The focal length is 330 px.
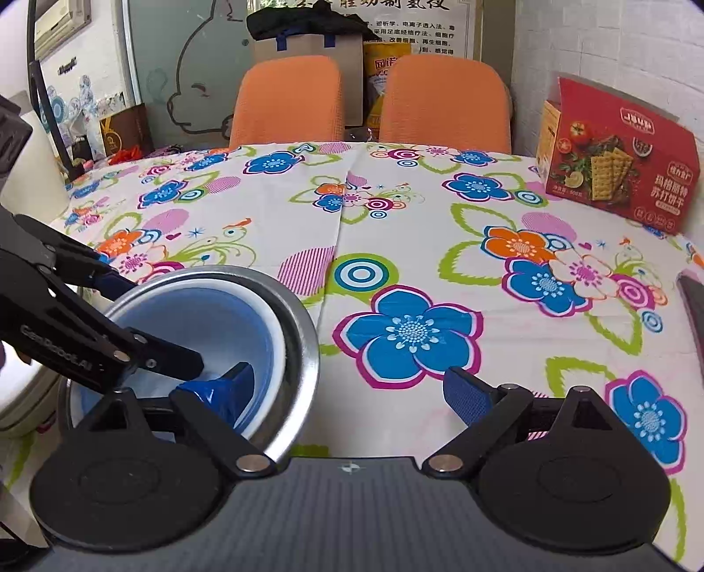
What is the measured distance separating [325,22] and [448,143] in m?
0.654

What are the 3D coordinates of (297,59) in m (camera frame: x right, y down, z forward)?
(-0.162, -0.666, 0.780)

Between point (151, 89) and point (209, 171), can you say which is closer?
point (209, 171)

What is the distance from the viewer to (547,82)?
71.1 cm

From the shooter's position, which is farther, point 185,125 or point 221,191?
point 185,125

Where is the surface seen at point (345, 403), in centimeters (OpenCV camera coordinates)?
(-0.4, 6.1, 16.6)

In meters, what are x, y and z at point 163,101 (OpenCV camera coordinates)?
(-1.020, -0.999, 1.335)

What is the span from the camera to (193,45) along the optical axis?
112.8 centimetres

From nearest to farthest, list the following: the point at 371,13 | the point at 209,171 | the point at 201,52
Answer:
the point at 209,171, the point at 371,13, the point at 201,52

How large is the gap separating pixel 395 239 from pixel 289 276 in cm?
9.7

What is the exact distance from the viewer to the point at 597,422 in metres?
0.066

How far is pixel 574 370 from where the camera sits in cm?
16.9

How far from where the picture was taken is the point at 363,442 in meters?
0.149

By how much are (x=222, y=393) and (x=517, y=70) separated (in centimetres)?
138.9

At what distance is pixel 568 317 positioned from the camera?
0.203m

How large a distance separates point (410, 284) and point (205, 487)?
0.674ft

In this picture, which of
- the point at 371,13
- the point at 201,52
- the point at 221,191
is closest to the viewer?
the point at 221,191

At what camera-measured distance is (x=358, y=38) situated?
36.29 inches

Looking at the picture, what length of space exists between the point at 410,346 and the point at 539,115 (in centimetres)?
101.4

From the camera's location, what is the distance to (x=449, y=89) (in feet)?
2.502

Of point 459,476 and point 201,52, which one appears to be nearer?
point 459,476

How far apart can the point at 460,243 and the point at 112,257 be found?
0.353 meters

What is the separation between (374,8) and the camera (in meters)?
0.945
